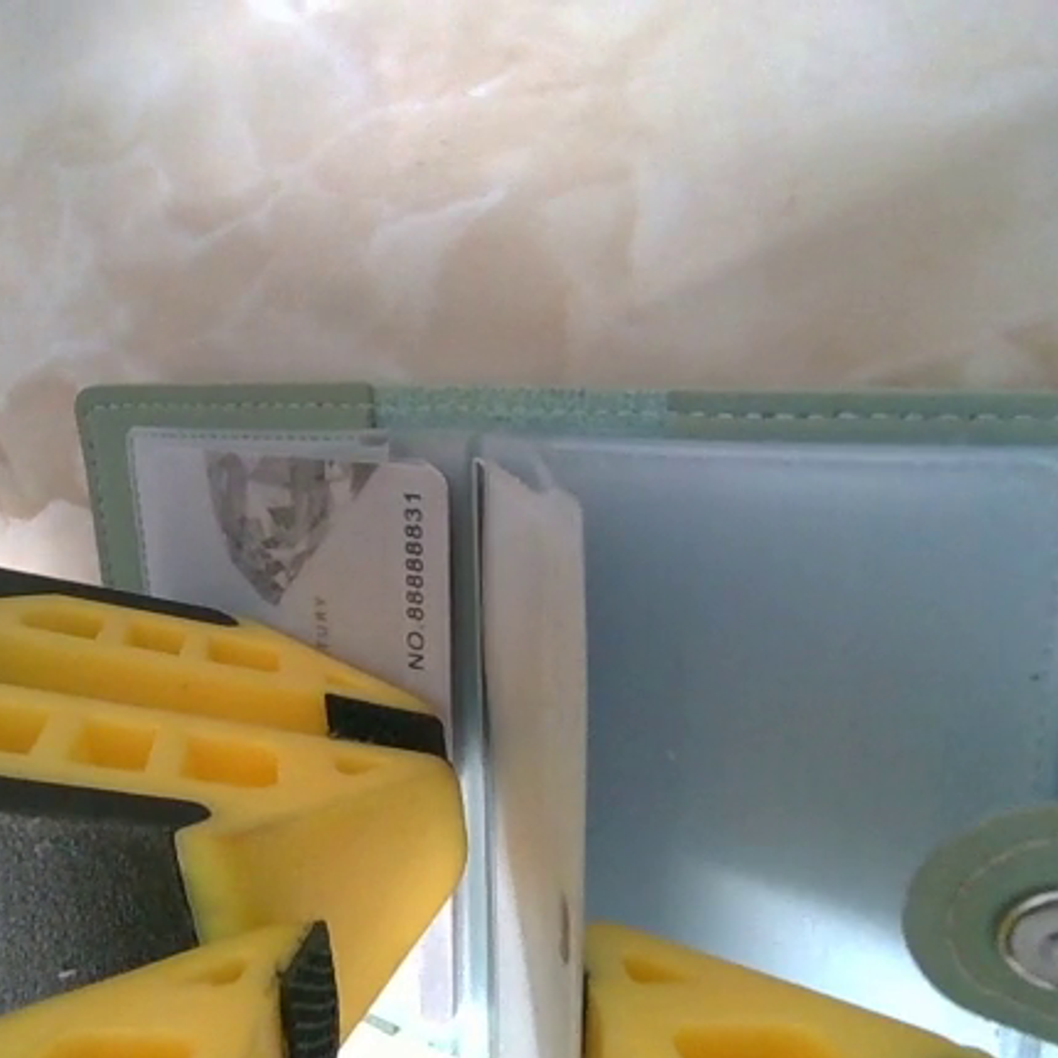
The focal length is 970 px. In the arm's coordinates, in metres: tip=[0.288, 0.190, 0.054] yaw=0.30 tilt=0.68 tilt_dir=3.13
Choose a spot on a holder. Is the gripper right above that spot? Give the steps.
Holder: pixel (257, 407)
Going straight down, the gripper lands at: (630, 805)
Gap right in the image: about -0.063 m
Gap up in the image: about 0.049 m
Image right, in the arm's axes = (cos(yaw), sin(yaw)) = (cos(0.30), sin(0.30)) = (0.955, 0.296)
Image up, in the arm's axes = (-sin(yaw), cos(yaw)) = (-0.296, 0.955)
Move = gap right * image right + gap up * image up = -0.063 * (0.955, 0.296) + 0.049 * (-0.296, 0.955) = (-0.075, 0.028) m
Target = tip + move = (0.288, 0.190) + (-0.075, 0.028) = (0.213, 0.218) m
Distance to move = sqrt((-0.075)^2 + 0.028^2) = 0.080 m
Lined up (within 0.02 m)? 0.080 >= 0.02, so no
